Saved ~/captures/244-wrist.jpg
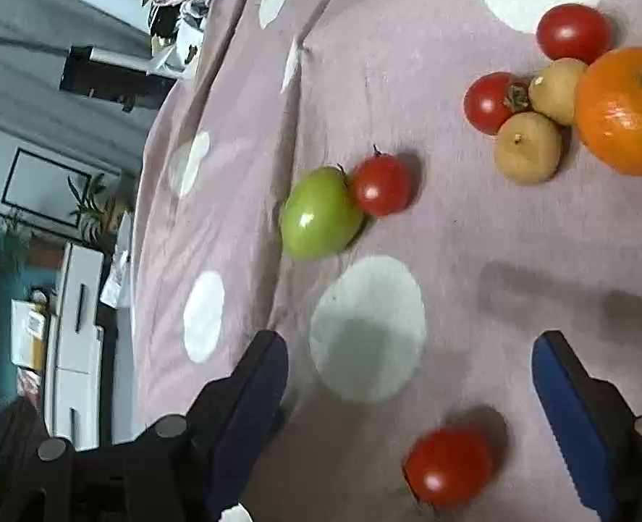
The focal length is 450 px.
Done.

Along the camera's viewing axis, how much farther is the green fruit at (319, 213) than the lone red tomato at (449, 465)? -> around 7.5 cm
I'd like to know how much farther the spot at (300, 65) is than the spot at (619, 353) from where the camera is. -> around 14.9 cm
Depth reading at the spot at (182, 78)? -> around 49.6 cm
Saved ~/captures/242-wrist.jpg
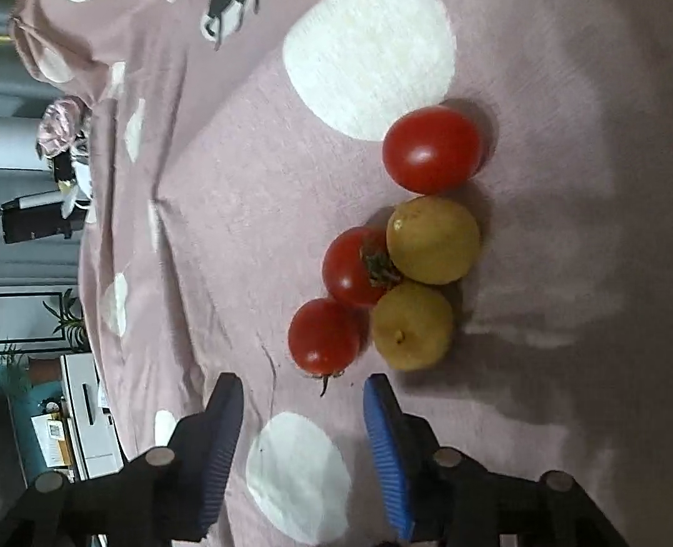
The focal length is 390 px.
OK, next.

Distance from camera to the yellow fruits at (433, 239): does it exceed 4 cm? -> yep
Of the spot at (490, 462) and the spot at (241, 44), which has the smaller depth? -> the spot at (490, 462)
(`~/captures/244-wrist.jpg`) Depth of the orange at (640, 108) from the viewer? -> around 9.2 cm
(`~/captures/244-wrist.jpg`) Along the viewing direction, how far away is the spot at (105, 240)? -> around 210.2 cm
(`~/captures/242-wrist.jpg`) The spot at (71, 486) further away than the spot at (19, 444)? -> nope
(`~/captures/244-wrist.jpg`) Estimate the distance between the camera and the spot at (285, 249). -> around 24.0 cm
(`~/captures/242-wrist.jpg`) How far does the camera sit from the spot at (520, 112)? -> around 9.6 cm
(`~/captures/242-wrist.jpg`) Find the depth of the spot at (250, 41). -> around 19.3 cm
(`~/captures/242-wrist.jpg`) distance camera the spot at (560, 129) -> around 8.7 cm
